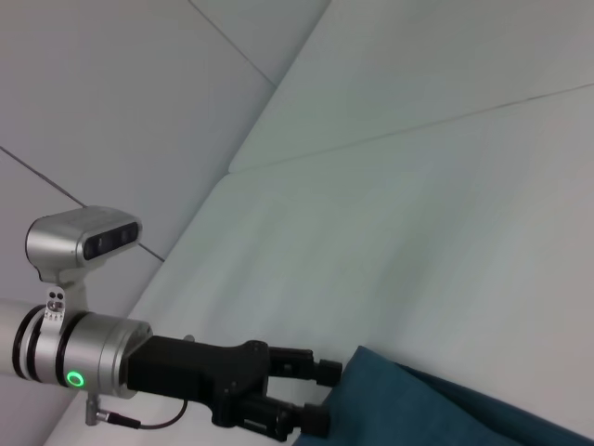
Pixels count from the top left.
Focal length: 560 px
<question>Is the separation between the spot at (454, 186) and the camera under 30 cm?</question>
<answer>No.</answer>
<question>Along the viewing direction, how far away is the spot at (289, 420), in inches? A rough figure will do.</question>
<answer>14 in, roughly.</answer>
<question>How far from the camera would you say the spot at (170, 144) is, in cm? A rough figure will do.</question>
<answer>About 94 cm from the camera.</answer>
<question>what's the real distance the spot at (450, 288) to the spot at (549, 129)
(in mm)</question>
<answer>149 mm</answer>
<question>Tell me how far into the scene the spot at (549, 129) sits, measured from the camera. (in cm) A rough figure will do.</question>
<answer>That's 44 cm.</answer>
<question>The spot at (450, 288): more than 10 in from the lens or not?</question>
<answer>Yes.</answer>
